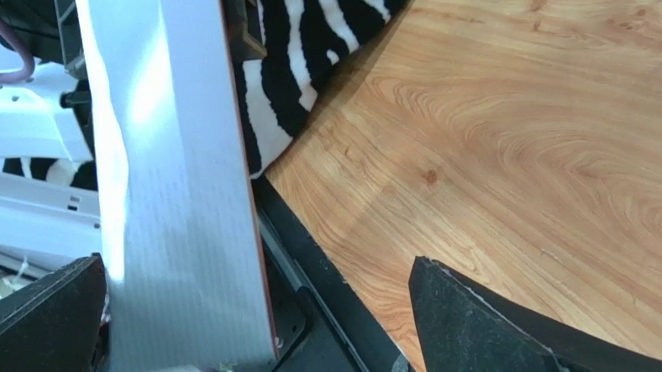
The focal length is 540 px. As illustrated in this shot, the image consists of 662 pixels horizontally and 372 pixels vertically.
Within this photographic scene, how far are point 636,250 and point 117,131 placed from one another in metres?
0.29

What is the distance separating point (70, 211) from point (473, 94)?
35.6cm

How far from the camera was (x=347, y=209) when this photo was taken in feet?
1.74

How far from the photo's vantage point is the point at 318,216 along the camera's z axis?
560mm

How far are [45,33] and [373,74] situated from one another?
0.36m

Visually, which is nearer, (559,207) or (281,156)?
(559,207)

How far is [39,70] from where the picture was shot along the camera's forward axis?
36.1cm

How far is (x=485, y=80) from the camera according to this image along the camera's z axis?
468mm

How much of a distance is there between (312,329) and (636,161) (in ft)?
0.92

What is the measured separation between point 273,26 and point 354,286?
28.3cm

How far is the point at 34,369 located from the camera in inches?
3.81

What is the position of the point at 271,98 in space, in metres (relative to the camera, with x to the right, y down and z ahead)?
(-0.067, -0.097, 0.604)

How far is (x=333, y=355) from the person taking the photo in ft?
1.48

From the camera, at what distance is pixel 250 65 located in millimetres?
583

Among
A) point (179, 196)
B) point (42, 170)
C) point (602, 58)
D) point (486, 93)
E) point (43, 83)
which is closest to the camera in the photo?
point (179, 196)

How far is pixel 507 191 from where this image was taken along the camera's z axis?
1.321 feet

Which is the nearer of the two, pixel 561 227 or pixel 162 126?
pixel 162 126

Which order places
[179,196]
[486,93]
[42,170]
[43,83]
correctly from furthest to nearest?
[42,170]
[486,93]
[43,83]
[179,196]

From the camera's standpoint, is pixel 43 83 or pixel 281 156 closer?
pixel 43 83

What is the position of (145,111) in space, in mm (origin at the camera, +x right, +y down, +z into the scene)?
(-52, -21, 148)

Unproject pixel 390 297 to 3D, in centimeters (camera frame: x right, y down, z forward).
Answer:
(4.5, 8.9, 43.7)

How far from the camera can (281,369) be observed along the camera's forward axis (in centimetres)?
48.4

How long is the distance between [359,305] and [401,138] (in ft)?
0.52
